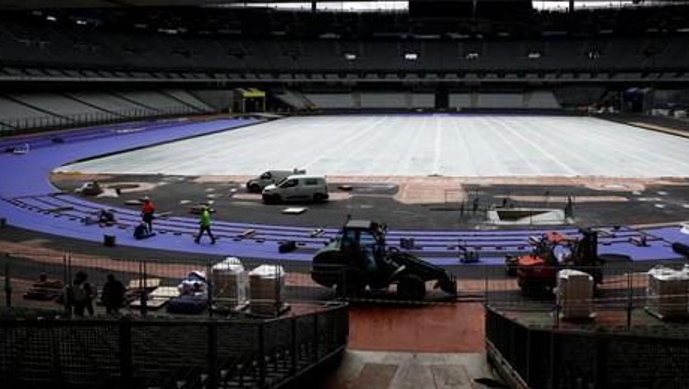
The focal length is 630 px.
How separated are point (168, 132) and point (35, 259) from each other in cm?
4430

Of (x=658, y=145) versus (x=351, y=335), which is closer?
(x=351, y=335)

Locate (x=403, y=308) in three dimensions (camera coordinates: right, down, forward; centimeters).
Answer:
(152, 291, 1594)

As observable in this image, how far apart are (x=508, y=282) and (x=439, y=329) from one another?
4.01m

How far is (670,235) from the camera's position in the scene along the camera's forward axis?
70.2 feet

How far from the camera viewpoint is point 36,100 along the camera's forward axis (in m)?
69.0

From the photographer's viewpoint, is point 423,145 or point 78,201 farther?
point 423,145

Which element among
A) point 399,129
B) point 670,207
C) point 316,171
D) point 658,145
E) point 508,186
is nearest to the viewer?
point 670,207

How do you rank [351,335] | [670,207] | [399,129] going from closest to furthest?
[351,335]
[670,207]
[399,129]

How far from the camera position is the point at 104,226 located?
24554 millimetres

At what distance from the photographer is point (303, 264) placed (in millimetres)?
19561

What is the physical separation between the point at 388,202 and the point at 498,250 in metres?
8.35

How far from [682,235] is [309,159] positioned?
2563 cm

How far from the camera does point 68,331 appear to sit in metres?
7.42

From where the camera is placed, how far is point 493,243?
21.5 meters

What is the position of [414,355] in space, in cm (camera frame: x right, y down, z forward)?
(139, 319, 1243)

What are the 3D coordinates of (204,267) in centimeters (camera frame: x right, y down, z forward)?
(-415, 216, 1920)

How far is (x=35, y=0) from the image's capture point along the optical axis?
7.80m

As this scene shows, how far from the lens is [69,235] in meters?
23.3

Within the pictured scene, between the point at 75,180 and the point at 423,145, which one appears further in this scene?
the point at 423,145

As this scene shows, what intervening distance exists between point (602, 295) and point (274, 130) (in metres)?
51.5

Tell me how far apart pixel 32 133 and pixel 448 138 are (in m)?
38.1

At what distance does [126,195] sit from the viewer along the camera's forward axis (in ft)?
101
